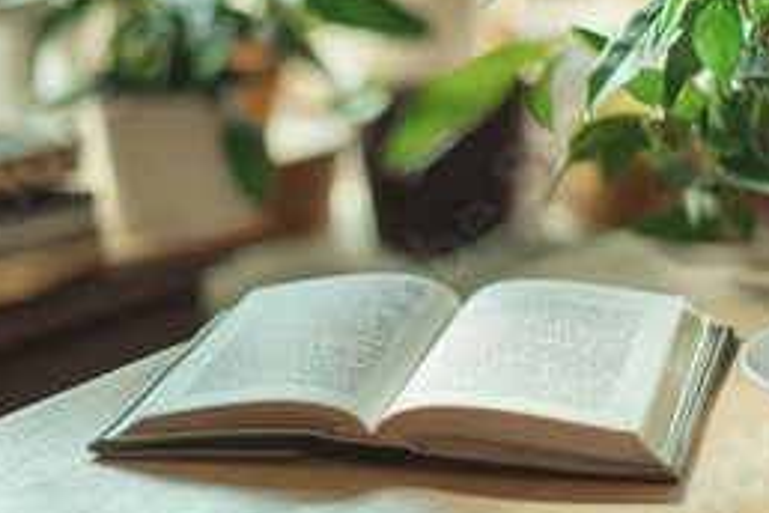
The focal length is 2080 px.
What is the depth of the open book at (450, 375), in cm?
107.4
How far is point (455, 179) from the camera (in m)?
2.621
